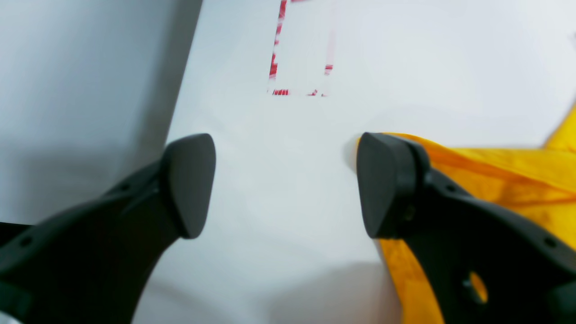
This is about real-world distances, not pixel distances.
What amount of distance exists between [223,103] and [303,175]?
0.512 feet

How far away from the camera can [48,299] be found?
4.7 centimetres

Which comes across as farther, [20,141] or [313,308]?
[20,141]

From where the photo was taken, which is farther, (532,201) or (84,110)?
(84,110)

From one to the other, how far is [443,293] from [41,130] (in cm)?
54.0

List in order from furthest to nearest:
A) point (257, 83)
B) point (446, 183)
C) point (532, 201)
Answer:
1. point (257, 83)
2. point (532, 201)
3. point (446, 183)

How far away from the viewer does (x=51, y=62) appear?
369 mm

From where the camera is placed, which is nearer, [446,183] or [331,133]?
[446,183]

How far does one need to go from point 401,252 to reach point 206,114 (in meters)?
0.292

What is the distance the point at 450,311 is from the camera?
6.7 cm

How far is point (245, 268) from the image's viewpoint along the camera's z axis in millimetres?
271

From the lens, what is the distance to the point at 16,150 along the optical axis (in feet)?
1.165

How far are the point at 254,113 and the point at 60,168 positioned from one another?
14.11 inches

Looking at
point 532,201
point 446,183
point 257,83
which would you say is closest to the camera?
point 446,183

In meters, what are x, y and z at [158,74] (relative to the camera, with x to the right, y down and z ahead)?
(-0.280, -0.187, 0.507)

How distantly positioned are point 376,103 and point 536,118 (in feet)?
0.478

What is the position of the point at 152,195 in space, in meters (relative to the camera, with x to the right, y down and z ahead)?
(-0.042, 0.009, 0.072)

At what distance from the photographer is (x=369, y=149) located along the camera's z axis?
97 millimetres

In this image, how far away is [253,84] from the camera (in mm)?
331

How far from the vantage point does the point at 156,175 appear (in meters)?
0.078

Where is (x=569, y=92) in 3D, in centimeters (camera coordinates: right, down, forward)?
(25.8, -6.7, 22.3)

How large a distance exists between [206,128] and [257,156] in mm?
92

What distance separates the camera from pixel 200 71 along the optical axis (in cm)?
36.6
